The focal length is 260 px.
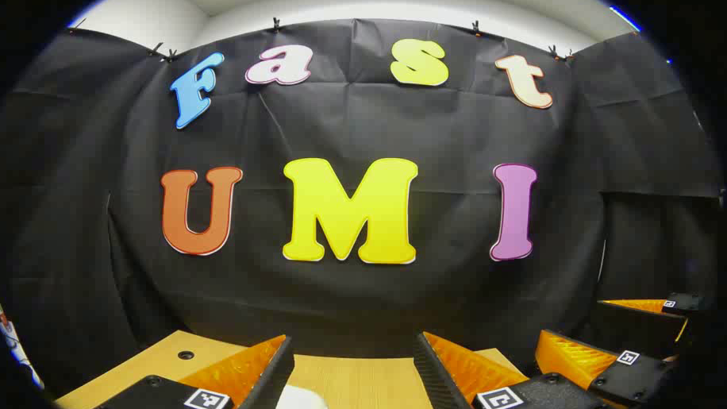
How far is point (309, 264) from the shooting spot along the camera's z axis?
1.976 feet

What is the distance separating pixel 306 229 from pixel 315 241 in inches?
1.59

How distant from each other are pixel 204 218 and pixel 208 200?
57mm

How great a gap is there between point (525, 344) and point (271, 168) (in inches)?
39.31

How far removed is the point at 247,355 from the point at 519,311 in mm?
802

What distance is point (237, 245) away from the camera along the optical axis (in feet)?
1.975

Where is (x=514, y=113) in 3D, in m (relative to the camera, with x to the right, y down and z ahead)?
(0.480, -0.344, 0.656)

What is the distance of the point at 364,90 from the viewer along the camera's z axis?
0.651 m

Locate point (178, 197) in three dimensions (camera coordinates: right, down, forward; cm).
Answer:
(-55.4, -4.2, 60.8)

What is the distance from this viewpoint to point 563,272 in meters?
0.580

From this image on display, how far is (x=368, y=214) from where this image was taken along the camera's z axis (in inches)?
24.39

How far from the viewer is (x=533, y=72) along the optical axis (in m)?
0.647

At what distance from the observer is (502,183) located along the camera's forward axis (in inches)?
24.73

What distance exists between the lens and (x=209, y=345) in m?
0.525

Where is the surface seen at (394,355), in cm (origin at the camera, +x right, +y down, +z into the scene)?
(9.0, 48.5, 59.5)

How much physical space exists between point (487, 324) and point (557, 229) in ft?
1.296

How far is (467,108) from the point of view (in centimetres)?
65.7

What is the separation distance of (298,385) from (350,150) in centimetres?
67.6
